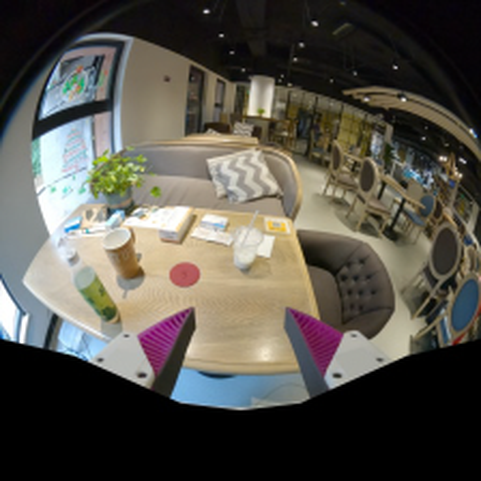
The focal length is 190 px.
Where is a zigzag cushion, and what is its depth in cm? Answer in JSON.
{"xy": [241, 175], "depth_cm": 133.8}
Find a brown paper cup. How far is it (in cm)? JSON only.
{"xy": [123, 254], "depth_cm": 41.1}
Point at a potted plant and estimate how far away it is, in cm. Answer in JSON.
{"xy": [112, 179], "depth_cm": 58.2}
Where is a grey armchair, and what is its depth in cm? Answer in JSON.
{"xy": [355, 275], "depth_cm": 78.0}
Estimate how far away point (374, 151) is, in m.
4.500
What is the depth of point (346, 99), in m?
3.654
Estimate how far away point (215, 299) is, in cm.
46.4
